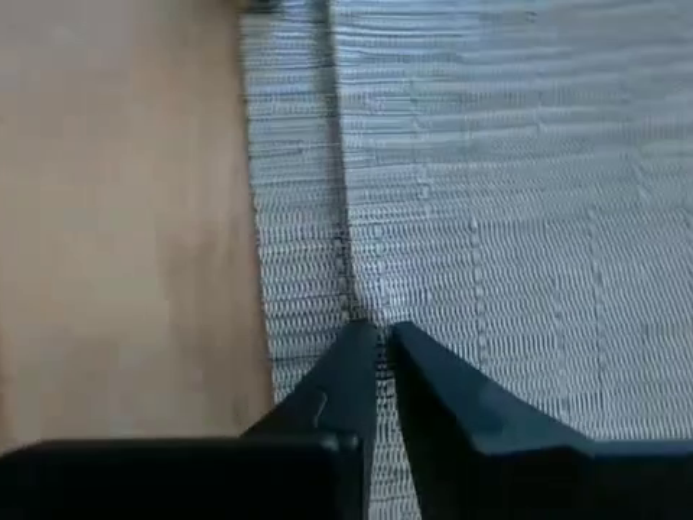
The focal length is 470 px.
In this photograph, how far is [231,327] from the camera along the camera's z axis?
90mm

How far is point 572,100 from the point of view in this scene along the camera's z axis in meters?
0.104

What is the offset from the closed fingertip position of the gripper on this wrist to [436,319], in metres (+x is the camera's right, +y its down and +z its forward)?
(0.010, -0.006, -0.009)

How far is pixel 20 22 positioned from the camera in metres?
0.082

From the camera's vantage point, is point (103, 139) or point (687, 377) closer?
point (103, 139)

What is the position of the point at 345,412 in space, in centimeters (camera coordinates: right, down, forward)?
(0.0, 2.1, 6.3)

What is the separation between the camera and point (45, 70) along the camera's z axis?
0.082 m

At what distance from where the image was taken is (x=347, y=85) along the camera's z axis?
9.6 cm

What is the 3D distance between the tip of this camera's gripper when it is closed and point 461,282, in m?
0.022

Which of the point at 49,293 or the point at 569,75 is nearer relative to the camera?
the point at 49,293

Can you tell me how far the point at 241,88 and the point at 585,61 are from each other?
2.99 inches

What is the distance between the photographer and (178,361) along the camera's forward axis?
8.8 centimetres

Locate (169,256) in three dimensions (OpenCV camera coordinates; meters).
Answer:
(-0.033, -0.001, 0.087)

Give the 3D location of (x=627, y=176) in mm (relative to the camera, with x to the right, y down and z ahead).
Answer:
(63, -19, 105)

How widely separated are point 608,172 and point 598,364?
43 millimetres

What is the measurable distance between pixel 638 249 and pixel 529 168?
0.104 feet

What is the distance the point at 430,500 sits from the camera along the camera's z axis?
74 millimetres

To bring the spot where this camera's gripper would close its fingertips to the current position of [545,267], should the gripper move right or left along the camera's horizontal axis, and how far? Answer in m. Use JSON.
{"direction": "right", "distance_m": 0.034}

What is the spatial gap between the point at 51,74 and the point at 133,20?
0.058ft

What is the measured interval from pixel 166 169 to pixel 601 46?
0.321 feet

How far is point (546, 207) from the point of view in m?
0.103

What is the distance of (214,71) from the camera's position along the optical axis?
0.089 m

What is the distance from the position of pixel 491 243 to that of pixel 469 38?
0.044 metres

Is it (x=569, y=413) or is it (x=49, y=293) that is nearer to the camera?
(x=49, y=293)
